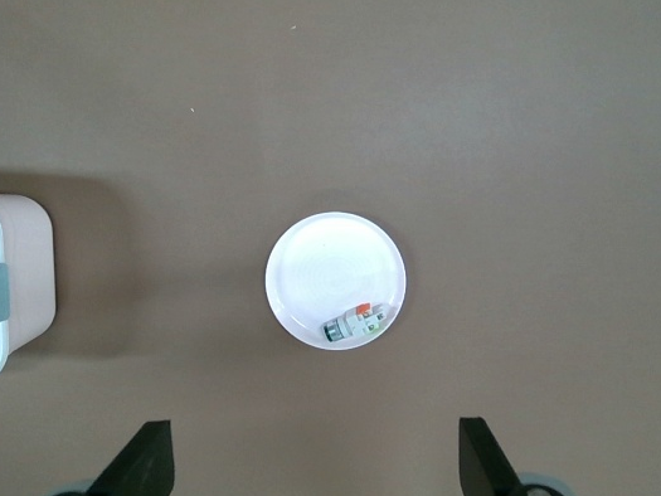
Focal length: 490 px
Going by depth from the camera, is the spot at pixel x=146, y=287 the nearer one relative to the spot at pixel x=130, y=466? Yes or no?
no
From where this photo was taken, how far away is the spot at pixel x=548, y=258?
Seen from the camera, the spot at pixel x=548, y=258 lies at a depth of 635 millimetres.
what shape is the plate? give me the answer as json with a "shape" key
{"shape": "round"}
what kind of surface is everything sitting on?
a plain, smooth greyish-brown surface
Give me the depth of the point seen at x=548, y=111.
The depth at the point seen at x=548, y=111 is 611 millimetres.
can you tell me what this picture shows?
a top-down view of a white plate holding a small white item with orange and green markings, with part of a white container at the left and two dark gripper fingers at the bottom.
How far does the camera sit from the spot at pixel x=596, y=127?
From where the picture was taken, the spot at pixel x=596, y=127 is about 609 millimetres away.
